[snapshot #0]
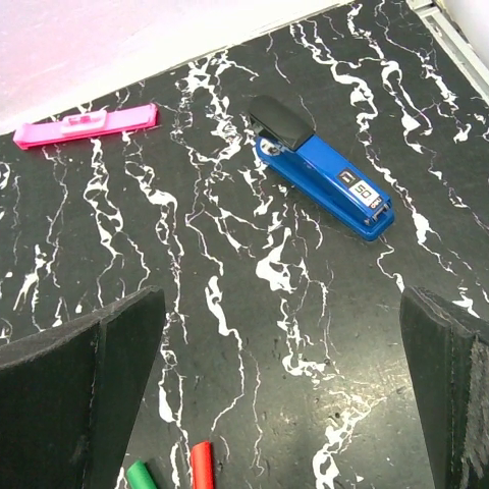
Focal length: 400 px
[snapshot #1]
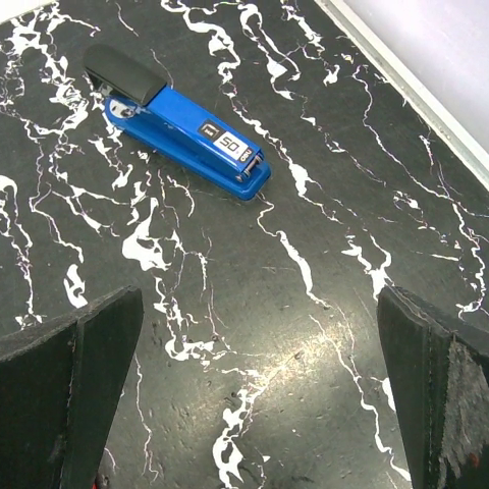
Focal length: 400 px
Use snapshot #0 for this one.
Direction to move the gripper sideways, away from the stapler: left.
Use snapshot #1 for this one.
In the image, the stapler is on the left.
